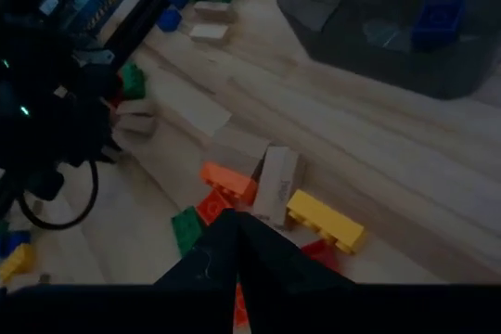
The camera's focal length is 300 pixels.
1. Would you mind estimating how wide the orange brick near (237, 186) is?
1.0 inches
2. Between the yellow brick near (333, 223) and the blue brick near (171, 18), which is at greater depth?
the blue brick
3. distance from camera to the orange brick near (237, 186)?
12.2 inches
